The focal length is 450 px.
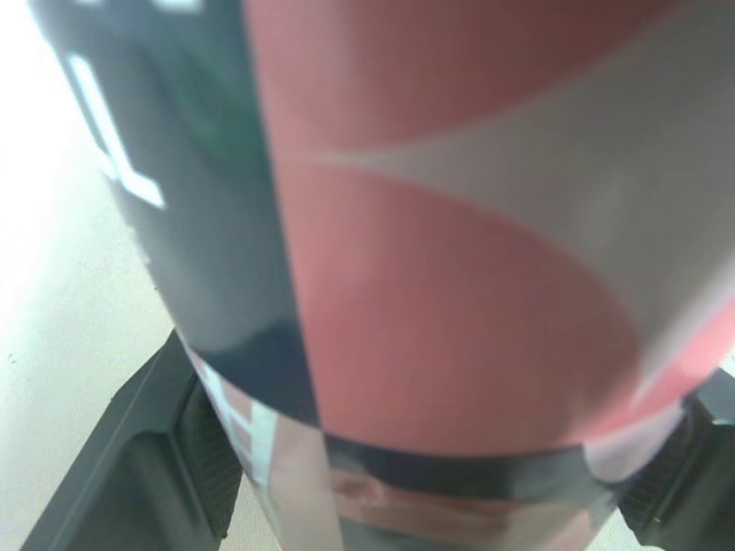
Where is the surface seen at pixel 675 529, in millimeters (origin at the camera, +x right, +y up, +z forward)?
(44, -36, 64)

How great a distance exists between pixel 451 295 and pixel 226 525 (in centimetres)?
5.7

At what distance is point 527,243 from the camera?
4.3 centimetres

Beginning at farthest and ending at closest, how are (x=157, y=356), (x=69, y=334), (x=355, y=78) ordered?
(x=69, y=334) → (x=157, y=356) → (x=355, y=78)

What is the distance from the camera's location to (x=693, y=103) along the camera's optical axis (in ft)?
0.129

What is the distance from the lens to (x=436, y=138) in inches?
1.56

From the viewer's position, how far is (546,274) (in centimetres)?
4.4

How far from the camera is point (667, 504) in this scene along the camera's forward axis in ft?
0.206

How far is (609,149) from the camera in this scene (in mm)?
40

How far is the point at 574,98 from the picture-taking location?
38 millimetres

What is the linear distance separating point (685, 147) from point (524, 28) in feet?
0.062

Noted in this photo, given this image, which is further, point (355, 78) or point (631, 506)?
point (631, 506)

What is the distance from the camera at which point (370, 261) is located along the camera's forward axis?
4.5 cm

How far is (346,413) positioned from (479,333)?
0.019 meters

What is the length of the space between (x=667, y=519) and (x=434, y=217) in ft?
0.191

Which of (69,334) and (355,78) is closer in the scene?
(355,78)

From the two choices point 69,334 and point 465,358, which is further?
point 69,334

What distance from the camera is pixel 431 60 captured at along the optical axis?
3.7 centimetres

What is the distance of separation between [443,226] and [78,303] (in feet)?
0.374

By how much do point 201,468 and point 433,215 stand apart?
0.049 m

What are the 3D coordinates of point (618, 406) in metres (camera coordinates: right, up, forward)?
(0.031, -0.016, 0.056)

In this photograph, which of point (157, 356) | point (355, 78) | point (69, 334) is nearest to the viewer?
point (355, 78)

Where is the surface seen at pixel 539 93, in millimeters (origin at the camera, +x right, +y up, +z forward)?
(15, 15, 38)
